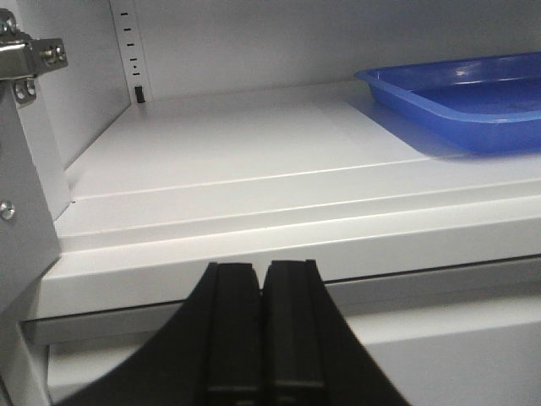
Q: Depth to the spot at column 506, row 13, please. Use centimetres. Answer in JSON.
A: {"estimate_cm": 63.9}
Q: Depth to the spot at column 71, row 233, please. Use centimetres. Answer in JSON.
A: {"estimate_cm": 24.0}
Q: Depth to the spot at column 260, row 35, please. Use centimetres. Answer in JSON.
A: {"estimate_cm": 60.9}
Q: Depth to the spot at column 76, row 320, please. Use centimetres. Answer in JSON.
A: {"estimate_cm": 22.5}
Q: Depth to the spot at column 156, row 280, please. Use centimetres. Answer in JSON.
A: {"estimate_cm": 22.1}
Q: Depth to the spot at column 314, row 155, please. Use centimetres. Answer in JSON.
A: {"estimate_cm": 33.4}
